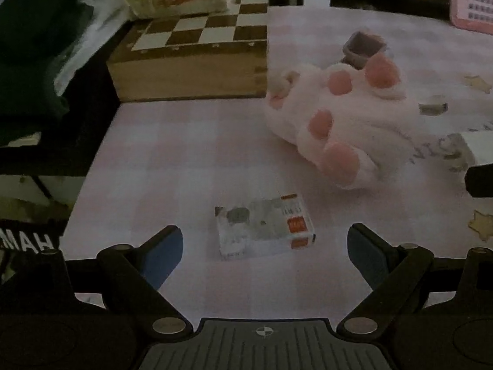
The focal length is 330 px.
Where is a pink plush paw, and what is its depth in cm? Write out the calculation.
Pixel: (322, 122)
Edges: (314, 138), (326, 109)
Apparent span = sqrt((326 - 314)^2 + (138 - 109)^2) = 31 px
Physical span: about 1.9 cm
Distance from the camera = focal length * physical span / apparent span = 330 * 1.9 / 31 = 20.2 cm
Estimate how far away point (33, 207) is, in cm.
93.5
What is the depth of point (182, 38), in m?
0.279
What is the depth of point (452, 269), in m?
0.080
